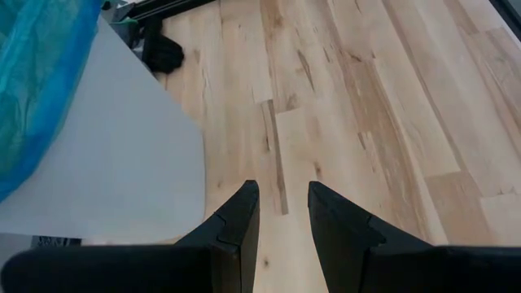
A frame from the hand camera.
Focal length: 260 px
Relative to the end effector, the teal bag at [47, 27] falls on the left.
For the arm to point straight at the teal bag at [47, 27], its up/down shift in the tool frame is 7.3 cm up.
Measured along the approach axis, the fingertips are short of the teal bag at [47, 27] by 10.2 cm.
